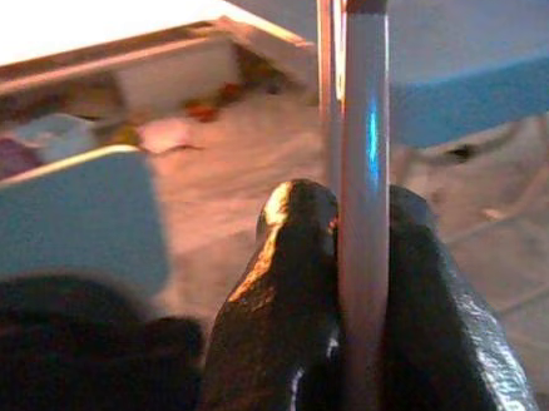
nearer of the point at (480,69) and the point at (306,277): point at (306,277)
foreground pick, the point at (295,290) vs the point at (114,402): point at (295,290)
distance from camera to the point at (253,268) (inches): 2.7
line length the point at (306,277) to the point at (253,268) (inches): 0.4
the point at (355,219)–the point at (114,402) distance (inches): 9.7
